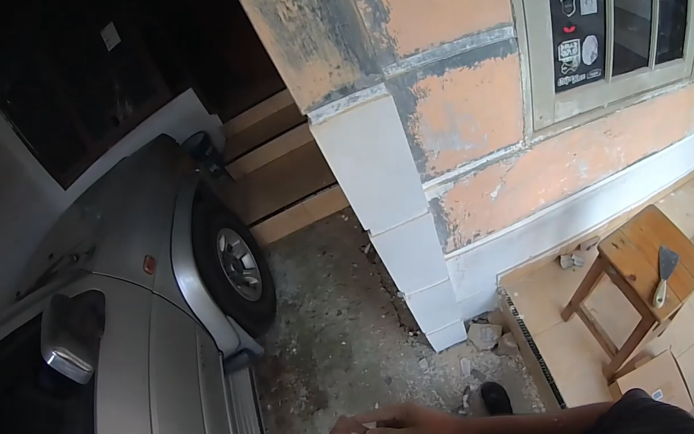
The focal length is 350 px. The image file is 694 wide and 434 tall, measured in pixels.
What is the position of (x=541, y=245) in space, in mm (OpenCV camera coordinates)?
(746, 102, 1195)

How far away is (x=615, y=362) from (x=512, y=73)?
0.967m

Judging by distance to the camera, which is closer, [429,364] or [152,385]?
[152,385]

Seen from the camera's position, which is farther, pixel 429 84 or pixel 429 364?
pixel 429 364

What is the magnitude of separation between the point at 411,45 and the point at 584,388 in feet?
4.013

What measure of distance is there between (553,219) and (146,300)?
1451 mm

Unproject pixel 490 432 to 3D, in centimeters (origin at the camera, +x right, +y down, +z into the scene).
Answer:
(17.3, 26.9, 34.7)

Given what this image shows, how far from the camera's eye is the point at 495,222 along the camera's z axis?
1.031m

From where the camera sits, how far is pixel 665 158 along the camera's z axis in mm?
1025

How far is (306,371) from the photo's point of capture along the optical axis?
5.466ft

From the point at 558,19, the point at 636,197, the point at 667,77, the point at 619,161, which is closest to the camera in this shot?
the point at 558,19

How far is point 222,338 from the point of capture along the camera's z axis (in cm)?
133.3

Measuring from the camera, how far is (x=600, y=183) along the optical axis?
103.1 cm

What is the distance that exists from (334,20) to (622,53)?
4.057ft

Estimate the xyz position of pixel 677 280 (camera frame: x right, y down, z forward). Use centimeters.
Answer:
(86.2, 14.9, 59.6)

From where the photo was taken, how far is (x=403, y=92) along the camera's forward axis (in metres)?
0.681

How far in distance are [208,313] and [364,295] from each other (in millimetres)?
847

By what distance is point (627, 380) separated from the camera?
2.598ft

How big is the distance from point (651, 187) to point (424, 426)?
1535 mm

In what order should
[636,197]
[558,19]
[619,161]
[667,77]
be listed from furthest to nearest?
1. [636,197]
2. [619,161]
3. [667,77]
4. [558,19]

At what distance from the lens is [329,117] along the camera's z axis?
62.3cm

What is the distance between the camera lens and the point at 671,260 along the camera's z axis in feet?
2.075

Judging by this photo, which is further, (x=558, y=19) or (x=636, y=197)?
(x=636, y=197)
